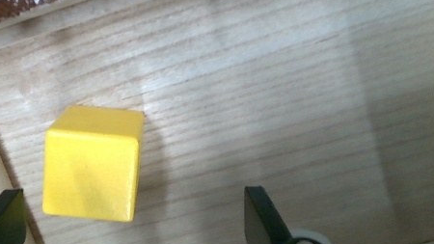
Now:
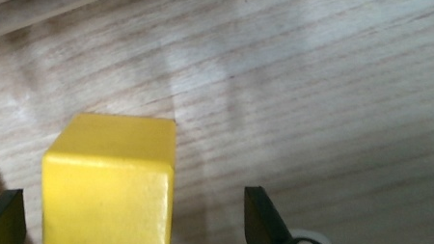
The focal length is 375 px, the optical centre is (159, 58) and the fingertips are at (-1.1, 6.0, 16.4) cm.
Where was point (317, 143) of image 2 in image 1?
[250, 132]
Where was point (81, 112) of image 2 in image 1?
[72, 104]
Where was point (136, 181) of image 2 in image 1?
[112, 150]
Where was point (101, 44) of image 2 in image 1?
[90, 53]
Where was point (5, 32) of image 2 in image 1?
[20, 42]
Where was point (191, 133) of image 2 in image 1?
[156, 122]
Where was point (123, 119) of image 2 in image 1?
[105, 110]
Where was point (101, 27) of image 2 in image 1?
[90, 40]
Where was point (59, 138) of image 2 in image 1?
[55, 122]
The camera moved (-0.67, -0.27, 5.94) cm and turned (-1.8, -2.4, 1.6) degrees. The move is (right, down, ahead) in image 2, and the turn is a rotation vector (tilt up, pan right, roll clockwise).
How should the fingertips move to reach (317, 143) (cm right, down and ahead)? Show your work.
Match in image 1: (250, 132)
Lens distortion: small
Corrected for the turn = (250, 132) rotated by (1.8, 2.4, -1.6) degrees = (268, 118)
Disparity in x = 268 − 317 = -49 px
Pixels from centre = 268 − 159 = 109 px
Depth = (focal length × move right − pixels from centre × move ahead) / disparity = (375 × (-0.67) − 109 × 5.94) / (-49) = (-251.25 − 647.46) / (-49) = -898.71 / (-49) = 18.3 cm
Right of the camera = (x − centre x) × depth / focal length = (317 − 159) × 18.3 / 375 = 7.7 cm
Down from the camera = (y − centre y) × depth / focal length = (143 − 58) × 18.3 / 375 = 4.1 cm
From the fingertips = (right, down, depth) − fingertips = (7.7, 4.1, 18.3) − (-1.1, 6.0, 16.4) = (8.8, -1.9, 1.9) cm
If I closed now, would that point be between the fingertips? no
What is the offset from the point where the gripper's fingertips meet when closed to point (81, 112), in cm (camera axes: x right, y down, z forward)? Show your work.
Match in image 1: (72, 104)
Lens distortion: small
Corrected for the turn = (72, 104) rotated by (1.8, 2.4, -1.6) degrees = (90, 94)
Disparity in y = 94 − 112 = -18 px
Pixels from centre = 94 − 58 = 36 px
Depth = (focal length × move down − pixels from centre × move ahead) / disparity = (375 × (-0.27) − 36 × 5.94) / (-18) = (-101.25 − 213.84) / (-18) = -315.09 / (-18) = 17.5 cm
Right of the camera = (x − centre x) × depth / focal length = (81 − 159) × 17.5 / 375 = -3.6 cm
Down from the camera = (y − centre y) × depth / focal length = (112 − 58) × 17.5 / 375 = 2.5 cm
From the fingertips = (right, down, depth) − fingertips = (-3.6, 2.5, 17.5) − (-1.1, 6.0, 16.4) = (-2.5, -3.5, 1.1) cm
If I closed now, would that point be between the fingertips? no
